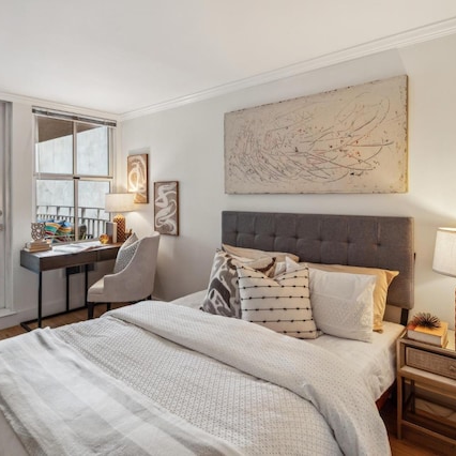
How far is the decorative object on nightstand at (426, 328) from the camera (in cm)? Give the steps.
Edges: (406, 328), (447, 339)
Physical size ~ 23.9 cm
Apparent size = sqrt((447 - 406)**2 + (339 - 328)**2) = 42 px
Focal length ~ 340 px
Distance = focal length * physical size / apparent size = 340 * 23.9 / 42 = 193.5 cm
